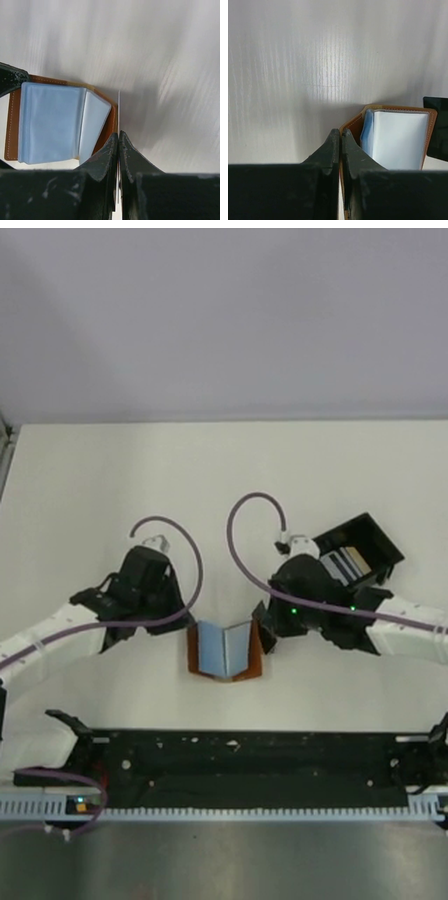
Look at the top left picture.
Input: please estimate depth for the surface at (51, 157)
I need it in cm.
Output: Somewhere near 21.5 cm.
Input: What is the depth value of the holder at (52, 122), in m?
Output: Roughly 0.207 m from the viewpoint.
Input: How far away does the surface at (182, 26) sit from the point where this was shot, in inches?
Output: The surface at (182, 26) sits about 6.6 in away.
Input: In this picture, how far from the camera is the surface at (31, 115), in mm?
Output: About 196 mm from the camera.
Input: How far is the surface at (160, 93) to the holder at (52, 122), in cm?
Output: About 12.3 cm, straight-line.
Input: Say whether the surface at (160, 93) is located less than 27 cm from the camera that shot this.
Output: yes
